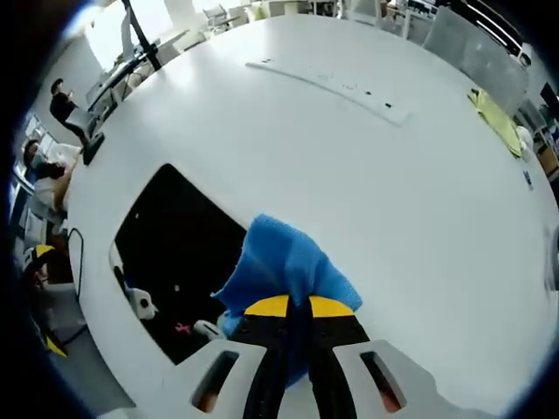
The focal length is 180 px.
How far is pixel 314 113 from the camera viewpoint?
19.3 cm

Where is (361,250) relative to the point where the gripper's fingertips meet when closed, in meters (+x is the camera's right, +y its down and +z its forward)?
(0.045, -0.025, 0.011)

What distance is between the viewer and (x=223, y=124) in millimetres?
200

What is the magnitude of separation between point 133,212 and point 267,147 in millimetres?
183

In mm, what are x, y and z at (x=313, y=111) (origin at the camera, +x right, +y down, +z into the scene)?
(27, -121, 195)

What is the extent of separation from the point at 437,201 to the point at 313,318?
0.551 ft

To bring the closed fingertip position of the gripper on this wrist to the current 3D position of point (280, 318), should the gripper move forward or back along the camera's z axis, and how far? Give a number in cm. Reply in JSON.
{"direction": "back", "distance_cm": 4.9}

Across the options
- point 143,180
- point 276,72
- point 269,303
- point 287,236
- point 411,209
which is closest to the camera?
point 269,303

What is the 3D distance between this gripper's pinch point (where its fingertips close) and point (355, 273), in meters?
0.041

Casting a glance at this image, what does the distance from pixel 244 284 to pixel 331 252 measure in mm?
70

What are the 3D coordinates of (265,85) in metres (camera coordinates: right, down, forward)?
(-0.037, -0.190, 0.224)

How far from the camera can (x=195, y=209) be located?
0.516 ft

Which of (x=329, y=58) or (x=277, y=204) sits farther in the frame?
(x=329, y=58)

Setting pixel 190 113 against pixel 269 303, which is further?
pixel 190 113

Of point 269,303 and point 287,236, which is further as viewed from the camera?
point 287,236

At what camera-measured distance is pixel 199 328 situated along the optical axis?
4.72 inches

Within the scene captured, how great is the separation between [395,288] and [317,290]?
0.072m

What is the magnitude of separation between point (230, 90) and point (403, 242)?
30.4cm

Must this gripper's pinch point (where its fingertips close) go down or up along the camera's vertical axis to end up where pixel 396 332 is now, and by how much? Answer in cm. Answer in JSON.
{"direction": "down", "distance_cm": 4.5}

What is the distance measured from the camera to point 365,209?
15.0 cm

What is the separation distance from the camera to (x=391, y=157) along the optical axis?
6.53 inches

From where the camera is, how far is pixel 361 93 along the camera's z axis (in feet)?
0.669

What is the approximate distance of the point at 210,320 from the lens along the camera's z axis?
4.83 inches

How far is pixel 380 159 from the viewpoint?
0.545ft

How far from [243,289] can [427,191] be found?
19.0 centimetres

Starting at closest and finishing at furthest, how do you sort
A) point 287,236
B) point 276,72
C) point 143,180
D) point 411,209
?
point 287,236 < point 411,209 < point 143,180 < point 276,72

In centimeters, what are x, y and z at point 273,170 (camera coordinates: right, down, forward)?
(-1.6, -4.0, 17.0)
